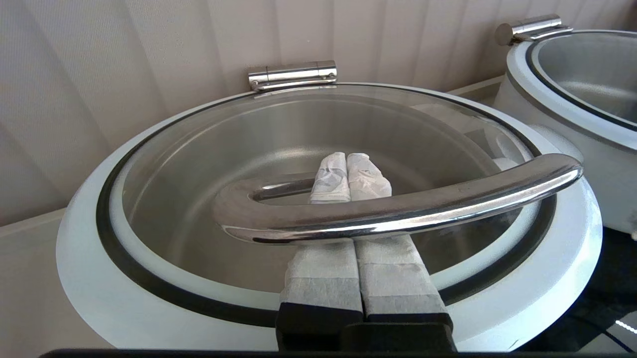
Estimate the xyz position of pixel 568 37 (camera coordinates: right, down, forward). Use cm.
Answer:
(39.0, -22.9, 49.9)

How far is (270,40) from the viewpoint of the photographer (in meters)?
0.413

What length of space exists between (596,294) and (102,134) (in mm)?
587

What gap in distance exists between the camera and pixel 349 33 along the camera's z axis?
452 millimetres

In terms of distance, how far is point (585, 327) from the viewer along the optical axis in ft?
1.016

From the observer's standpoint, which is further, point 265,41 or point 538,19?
point 538,19

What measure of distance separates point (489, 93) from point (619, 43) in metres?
0.190

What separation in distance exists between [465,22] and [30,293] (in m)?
0.691

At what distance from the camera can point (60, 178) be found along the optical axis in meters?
0.402

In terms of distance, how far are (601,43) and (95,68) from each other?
72.0 cm

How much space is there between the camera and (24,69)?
32.7 centimetres

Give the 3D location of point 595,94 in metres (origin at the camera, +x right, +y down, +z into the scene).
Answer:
(0.465, -0.150, 0.537)

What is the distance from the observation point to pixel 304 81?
41.2 centimetres

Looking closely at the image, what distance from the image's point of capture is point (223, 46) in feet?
1.297

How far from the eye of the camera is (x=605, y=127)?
32.1cm

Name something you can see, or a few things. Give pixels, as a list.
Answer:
- loop handle (398,206)

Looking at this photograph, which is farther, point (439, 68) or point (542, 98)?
point (439, 68)

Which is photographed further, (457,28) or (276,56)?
(457,28)
